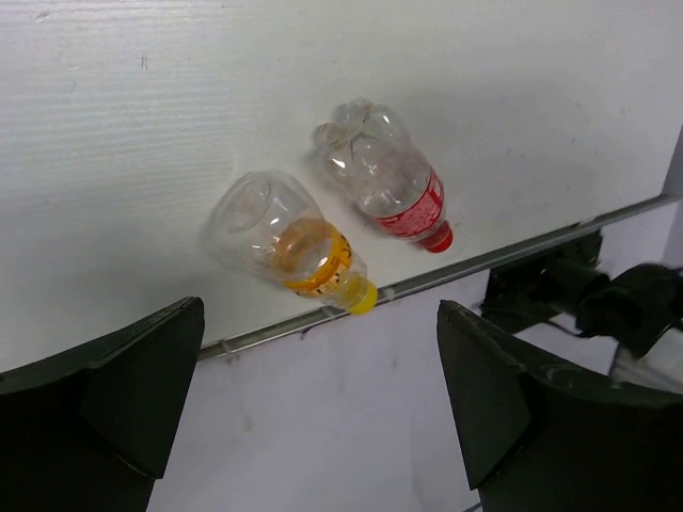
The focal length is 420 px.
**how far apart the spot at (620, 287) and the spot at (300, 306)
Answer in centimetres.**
~31 centimetres.

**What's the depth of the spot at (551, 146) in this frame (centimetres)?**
~44 centimetres.

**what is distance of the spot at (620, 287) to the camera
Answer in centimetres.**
~41 centimetres.

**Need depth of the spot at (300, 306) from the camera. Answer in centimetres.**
~36 centimetres.

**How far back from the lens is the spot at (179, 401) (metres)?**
~0.13 metres.

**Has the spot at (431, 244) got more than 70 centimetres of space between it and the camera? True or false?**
False.

